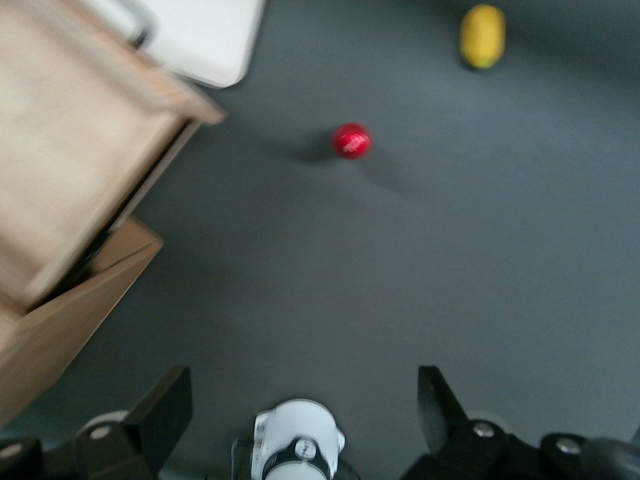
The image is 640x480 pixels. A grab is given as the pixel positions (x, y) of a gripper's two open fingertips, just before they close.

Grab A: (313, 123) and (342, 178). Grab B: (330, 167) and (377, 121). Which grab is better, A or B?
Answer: B

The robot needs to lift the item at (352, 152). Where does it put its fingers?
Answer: [[348, 164], [353, 116]]

